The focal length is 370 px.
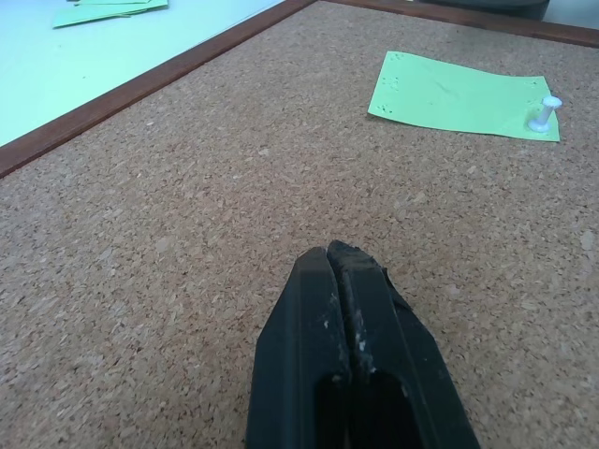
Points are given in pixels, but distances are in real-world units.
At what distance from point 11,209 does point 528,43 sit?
25.3cm

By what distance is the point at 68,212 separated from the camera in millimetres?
128

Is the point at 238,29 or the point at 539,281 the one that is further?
the point at 238,29

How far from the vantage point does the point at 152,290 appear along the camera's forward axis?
0.105 metres

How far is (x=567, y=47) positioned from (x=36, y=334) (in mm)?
260

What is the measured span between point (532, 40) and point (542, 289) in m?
0.164

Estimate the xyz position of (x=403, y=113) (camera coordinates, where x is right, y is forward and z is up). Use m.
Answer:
(0.044, 0.154, 0.049)

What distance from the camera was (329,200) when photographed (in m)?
0.124

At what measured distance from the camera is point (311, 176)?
13.2cm

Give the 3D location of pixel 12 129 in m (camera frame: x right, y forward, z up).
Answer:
(-0.154, 0.192, 0.053)

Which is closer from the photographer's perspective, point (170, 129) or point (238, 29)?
point (170, 129)

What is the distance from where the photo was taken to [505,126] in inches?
5.71

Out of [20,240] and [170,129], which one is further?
[170,129]

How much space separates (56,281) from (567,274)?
14.8 cm

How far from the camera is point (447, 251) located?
0.108 metres

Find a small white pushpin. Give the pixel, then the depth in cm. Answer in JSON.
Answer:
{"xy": [543, 112], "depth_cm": 13.7}

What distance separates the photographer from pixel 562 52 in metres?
0.184

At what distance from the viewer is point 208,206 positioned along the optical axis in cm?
12.6
